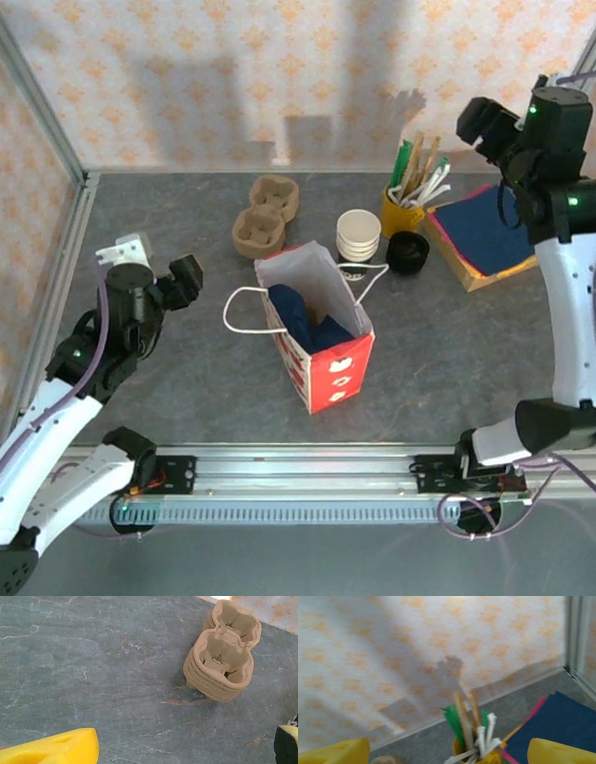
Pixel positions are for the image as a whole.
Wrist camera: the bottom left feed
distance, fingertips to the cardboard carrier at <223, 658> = 34.9cm
